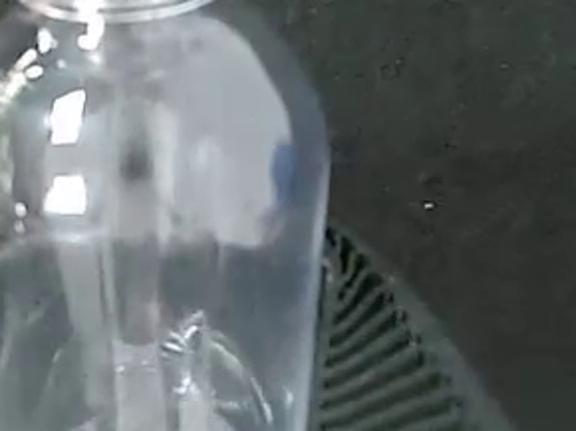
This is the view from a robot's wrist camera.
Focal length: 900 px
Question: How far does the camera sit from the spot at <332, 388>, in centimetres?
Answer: ~10.3cm

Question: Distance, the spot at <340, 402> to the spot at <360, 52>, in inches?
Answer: ~4.0in

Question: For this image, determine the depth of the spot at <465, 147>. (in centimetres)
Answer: ~18.7cm

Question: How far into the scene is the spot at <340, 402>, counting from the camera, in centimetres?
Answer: ~10.1cm

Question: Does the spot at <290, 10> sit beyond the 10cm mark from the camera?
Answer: yes

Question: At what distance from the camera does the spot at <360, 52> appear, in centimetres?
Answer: ~18.7cm

